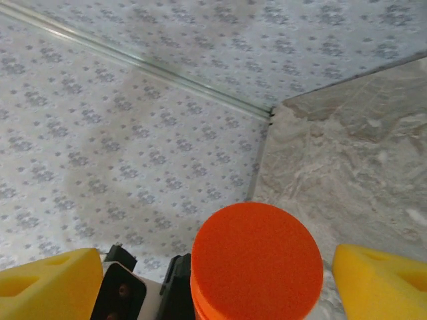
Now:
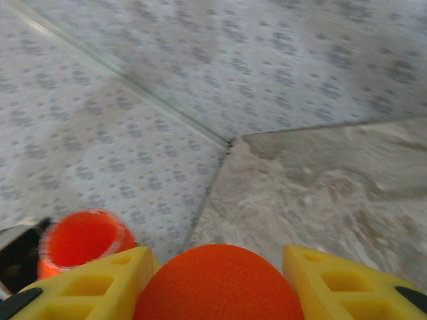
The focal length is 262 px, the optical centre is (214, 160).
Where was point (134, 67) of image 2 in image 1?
[154, 50]
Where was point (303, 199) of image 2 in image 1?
[376, 156]
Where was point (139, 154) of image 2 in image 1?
[178, 142]
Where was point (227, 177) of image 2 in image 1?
[275, 149]
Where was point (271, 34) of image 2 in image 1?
out of view
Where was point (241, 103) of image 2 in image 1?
[279, 62]
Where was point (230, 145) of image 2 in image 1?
[271, 114]
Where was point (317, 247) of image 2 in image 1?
[409, 210]
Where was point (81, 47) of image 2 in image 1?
[97, 43]
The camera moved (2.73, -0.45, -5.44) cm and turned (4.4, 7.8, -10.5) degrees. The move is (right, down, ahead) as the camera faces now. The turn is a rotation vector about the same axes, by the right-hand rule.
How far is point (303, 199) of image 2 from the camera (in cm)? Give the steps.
Match in image 1: (376, 156)
Lens distortion: small
Without the rotation = (376, 156) rotated by (-4.4, -7.8, 10.5) degrees = (328, 200)
Parallax in x = 328 - 303 = 25 px
Pixels from centre = 328 - 214 = 114 px
Depth = (focal length * move right - pixels from centre * move ahead) / parallax = (262 * 2.73 - 114 * (-5.44)) / 25 = (715.26 - (-620.16)) / 25 = 1335.42 / 25 = 53.4 cm
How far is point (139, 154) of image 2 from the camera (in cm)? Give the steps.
Match in image 1: (178, 142)
Lens distortion: small
Without the rotation = (178, 142) rotated by (-4.4, -7.8, 10.5) degrees = (143, 152)
Parallax in x = 143 - 139 = 4 px, too small to triangulate
Estimated depth ~ 80.1 cm
